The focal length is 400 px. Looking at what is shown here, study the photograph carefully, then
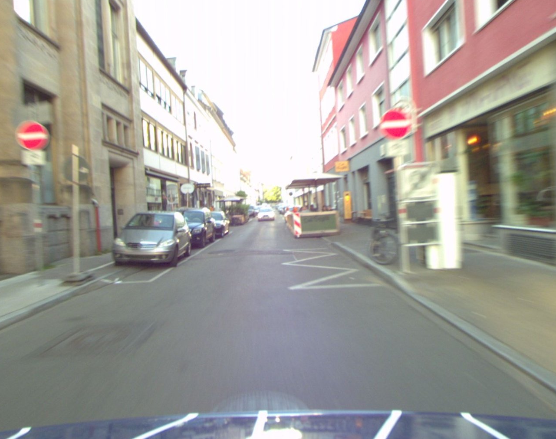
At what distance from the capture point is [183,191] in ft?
92.0

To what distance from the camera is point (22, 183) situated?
32.5 feet

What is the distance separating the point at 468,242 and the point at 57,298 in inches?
386

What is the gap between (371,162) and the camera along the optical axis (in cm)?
1955

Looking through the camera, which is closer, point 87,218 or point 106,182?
point 87,218

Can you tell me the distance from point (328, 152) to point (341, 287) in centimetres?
2749

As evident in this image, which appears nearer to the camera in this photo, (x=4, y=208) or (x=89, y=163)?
(x=4, y=208)

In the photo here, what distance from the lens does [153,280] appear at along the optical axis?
9813mm

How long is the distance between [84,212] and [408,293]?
1079cm

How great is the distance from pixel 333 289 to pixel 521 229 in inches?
162

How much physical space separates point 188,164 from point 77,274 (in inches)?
856

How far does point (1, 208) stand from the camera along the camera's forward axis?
944 centimetres

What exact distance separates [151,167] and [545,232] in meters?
18.7

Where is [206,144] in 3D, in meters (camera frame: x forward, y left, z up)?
(40.30, 7.43, 7.71)

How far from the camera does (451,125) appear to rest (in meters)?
10.8

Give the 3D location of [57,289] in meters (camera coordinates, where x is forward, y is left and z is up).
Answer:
(8.52, 4.85, -1.53)

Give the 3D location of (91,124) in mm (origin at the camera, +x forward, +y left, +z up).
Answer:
(13708, 6625, 3365)

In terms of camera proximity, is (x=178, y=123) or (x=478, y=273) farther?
(x=178, y=123)

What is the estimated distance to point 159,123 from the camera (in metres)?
23.8

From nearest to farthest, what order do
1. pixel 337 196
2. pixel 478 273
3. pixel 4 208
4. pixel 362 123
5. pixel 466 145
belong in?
pixel 478 273 < pixel 4 208 < pixel 466 145 < pixel 362 123 < pixel 337 196

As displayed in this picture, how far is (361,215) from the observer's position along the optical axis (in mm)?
23304

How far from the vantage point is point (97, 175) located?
14.0 metres

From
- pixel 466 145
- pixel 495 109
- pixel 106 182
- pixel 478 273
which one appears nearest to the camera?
pixel 478 273
